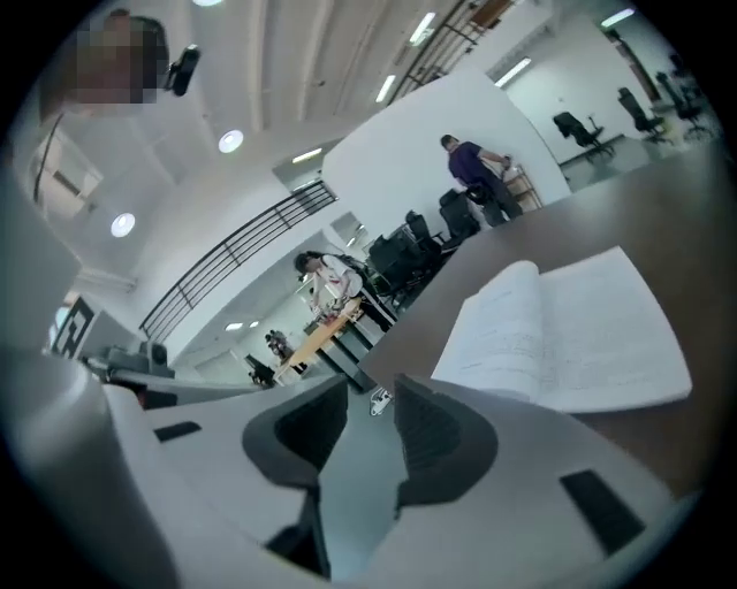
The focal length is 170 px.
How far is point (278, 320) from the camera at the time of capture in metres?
7.232

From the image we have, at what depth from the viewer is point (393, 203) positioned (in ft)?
10.517

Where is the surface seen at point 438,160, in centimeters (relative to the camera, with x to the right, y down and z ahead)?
(103.1, -191.2, 208.9)

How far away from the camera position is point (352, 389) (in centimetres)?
178.6

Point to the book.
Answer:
[564,329]

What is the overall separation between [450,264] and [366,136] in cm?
328.5

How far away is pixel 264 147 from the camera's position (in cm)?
397.9

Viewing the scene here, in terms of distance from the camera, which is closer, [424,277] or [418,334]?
[418,334]

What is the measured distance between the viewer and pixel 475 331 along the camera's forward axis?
0.902 ft

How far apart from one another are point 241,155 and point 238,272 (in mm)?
3788

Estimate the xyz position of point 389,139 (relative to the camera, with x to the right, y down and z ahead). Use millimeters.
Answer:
(366, -2518, 2340)

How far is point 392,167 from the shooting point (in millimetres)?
2688

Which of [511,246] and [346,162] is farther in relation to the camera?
[346,162]

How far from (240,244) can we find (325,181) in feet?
8.973

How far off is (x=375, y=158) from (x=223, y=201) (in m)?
4.146

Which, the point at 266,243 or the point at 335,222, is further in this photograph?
the point at 335,222

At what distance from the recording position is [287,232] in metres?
3.785

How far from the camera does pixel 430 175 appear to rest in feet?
7.674
